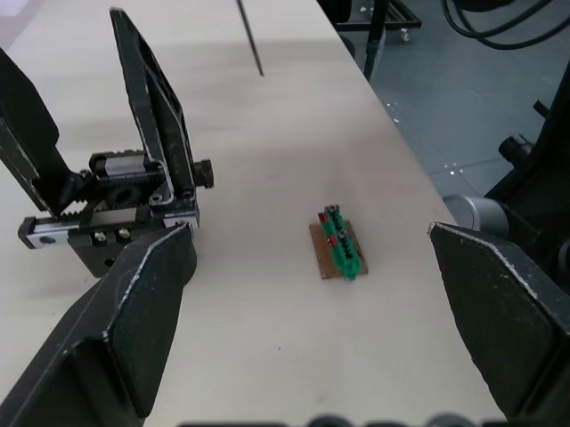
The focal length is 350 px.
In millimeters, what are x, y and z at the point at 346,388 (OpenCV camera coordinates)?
(31, 81, 159)

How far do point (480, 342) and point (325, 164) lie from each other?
0.199 metres

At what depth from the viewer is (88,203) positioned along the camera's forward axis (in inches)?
6.27

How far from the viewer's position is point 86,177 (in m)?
0.161

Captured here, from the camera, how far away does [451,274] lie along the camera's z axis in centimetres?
8.8

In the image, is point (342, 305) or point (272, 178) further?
point (272, 178)

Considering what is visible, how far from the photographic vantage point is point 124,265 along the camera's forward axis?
70mm

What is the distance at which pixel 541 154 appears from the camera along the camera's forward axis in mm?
480

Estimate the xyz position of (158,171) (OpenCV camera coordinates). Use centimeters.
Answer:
(-5.8, -1.9, 16.9)

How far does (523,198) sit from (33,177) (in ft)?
2.007

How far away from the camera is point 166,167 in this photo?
0.143 m

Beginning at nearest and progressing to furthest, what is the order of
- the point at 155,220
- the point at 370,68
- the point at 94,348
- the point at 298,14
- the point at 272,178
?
the point at 94,348 → the point at 155,220 → the point at 272,178 → the point at 298,14 → the point at 370,68

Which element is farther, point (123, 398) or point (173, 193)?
point (173, 193)

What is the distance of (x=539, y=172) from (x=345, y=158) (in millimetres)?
397

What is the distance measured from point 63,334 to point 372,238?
18.5 cm

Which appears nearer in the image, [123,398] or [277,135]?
[123,398]

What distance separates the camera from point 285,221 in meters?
0.228

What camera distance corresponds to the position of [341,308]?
0.187 metres

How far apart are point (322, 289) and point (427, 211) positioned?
9.3 centimetres

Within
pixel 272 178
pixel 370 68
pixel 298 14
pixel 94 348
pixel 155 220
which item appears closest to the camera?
pixel 94 348

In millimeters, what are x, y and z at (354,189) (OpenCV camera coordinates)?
(52, -14, 246)

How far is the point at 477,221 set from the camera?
35.4 centimetres

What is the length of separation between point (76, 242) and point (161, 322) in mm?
88
